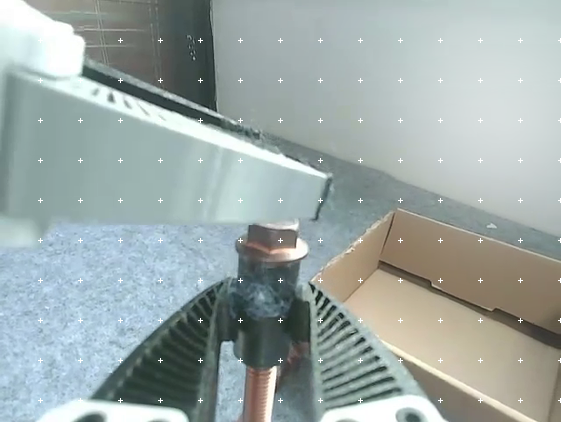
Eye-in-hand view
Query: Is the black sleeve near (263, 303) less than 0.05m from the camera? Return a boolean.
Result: false
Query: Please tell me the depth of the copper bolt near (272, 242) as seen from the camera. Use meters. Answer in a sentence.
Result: Looking through the camera, the copper bolt near (272, 242) is about 0.101m away.
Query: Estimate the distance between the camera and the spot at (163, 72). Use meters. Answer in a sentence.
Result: In camera coordinates, the spot at (163, 72) has a depth of 0.683m.
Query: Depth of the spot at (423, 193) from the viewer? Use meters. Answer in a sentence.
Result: From where the picture was taken, the spot at (423, 193) is about 0.495m away.
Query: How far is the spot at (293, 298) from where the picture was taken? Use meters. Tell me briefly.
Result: The spot at (293, 298) sits 0.110m from the camera.
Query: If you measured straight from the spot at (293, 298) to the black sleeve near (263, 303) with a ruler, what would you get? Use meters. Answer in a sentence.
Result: The direct distance between the spot at (293, 298) and the black sleeve near (263, 303) works out to 0.010m.
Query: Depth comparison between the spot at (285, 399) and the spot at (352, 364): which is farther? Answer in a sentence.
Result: Of the spot at (285, 399) and the spot at (352, 364), the camera is farther from the spot at (285, 399).
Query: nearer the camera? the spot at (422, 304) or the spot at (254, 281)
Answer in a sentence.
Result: Comparing the spot at (422, 304) with the spot at (254, 281), the nearer to the camera is the spot at (254, 281).
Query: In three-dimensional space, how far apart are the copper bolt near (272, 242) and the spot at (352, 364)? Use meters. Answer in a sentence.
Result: As the crow flies, the copper bolt near (272, 242) to the spot at (352, 364) is 0.034m.
